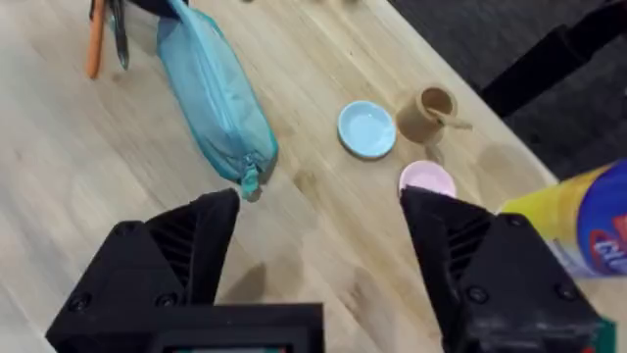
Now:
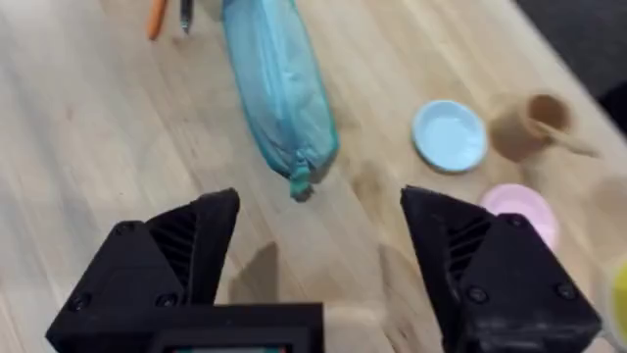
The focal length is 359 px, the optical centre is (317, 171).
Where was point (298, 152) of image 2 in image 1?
[247, 157]
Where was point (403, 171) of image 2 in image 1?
[334, 163]
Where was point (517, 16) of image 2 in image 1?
[405, 27]
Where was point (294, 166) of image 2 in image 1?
[244, 170]
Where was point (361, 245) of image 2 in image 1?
[310, 229]
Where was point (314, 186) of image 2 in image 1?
[262, 186]
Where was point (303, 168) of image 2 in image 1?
[252, 170]
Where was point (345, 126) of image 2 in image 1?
[281, 132]
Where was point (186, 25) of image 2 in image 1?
[124, 61]
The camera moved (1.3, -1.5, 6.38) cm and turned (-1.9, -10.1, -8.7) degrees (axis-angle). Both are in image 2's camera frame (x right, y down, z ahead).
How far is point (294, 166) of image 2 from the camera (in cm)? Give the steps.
In image 1: (244, 170)
Lens distortion: small
Corrected for the turn = (244, 170) rotated by (1.9, 10.1, 8.7) degrees = (310, 152)
Shift in x = 310 - 294 = 16 px
Pixels from centre = 310 - 317 = -7 px
Depth = (focal length · move right - pixels from centre · move ahead) / shift = (359 · 1.3 - (-7) · 6.38) / 16 = (466.7 - (-44.66)) / 16 = 511.36 / 16 = 32.0 cm
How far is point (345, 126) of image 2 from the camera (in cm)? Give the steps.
In image 1: (281, 132)
Lens distortion: small
Corrected for the turn = (281, 132) rotated by (1.9, 10.1, 8.7) degrees = (351, 120)
Shift in x = 351 - 345 = 6 px, too small to triangulate
Depth ≈ 38.5 cm
